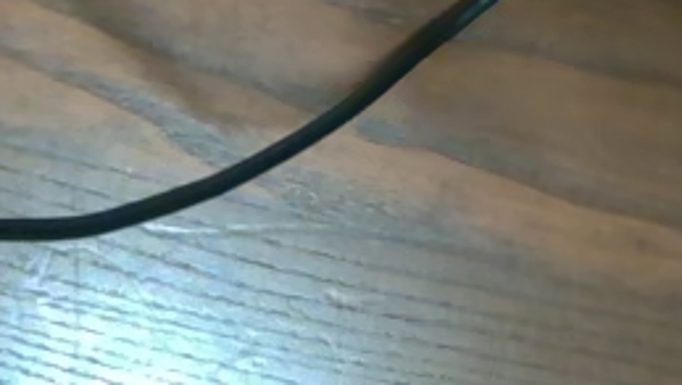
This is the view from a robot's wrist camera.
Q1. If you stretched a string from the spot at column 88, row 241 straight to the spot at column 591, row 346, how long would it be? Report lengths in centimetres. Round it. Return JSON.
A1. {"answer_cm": 12}

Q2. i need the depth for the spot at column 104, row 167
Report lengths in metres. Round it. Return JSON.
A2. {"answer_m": 0.21}

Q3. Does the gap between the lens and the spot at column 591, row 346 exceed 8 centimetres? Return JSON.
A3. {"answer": true}

